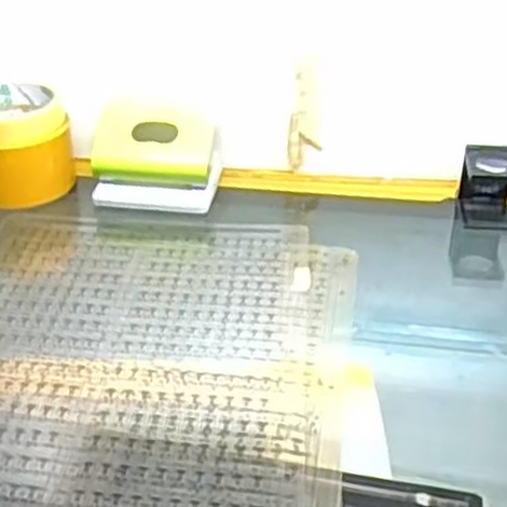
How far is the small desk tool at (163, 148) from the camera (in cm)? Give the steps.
Opposite edges: (89, 156), (221, 156)
Real span across the line of sight ≈ 10.9 cm
Apparent span = 221 - 89 = 132 px
Focal length ≈ 800 px
Distance from the camera = focal length * real span / apparent span = 800 * 10.9 / 132 = 66.1 cm
